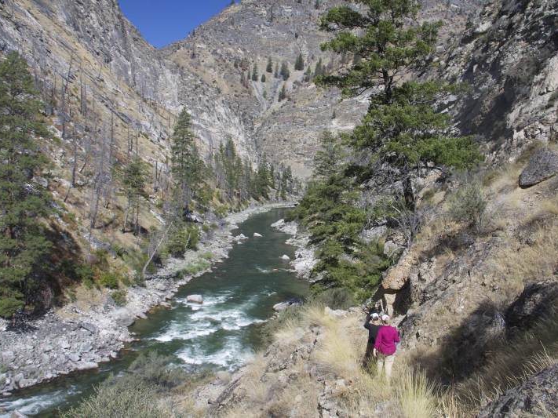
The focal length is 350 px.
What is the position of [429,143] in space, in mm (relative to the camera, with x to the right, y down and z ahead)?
(5170, -2259, 11927)

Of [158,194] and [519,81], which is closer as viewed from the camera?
[519,81]

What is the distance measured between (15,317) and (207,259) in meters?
22.2

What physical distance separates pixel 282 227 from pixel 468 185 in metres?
60.7

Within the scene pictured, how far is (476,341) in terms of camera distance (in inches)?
234

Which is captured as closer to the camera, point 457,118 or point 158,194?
point 457,118

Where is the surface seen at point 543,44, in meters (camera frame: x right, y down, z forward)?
(21.01, -13.08, 27.31)

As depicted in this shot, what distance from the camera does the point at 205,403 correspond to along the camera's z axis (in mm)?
14914

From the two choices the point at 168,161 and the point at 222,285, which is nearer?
the point at 222,285

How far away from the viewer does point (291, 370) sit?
26.1ft

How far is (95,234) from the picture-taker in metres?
38.5

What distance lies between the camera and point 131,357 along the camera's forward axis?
2300cm

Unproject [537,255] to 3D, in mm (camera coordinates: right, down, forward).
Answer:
(4982, 891, 6618)

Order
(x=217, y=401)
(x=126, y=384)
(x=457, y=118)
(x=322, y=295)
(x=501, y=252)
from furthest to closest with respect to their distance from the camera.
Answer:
1. (x=457, y=118)
2. (x=322, y=295)
3. (x=126, y=384)
4. (x=217, y=401)
5. (x=501, y=252)

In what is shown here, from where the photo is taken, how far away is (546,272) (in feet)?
20.0

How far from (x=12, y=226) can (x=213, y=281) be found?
18.1 meters

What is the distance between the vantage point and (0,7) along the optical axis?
6794 centimetres

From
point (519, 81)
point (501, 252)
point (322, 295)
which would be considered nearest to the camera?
point (501, 252)

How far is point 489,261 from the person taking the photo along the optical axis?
292 inches

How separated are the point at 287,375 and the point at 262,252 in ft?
138

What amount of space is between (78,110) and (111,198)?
101 ft

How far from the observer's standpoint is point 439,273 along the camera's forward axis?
8.87 m

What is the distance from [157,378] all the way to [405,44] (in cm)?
1965
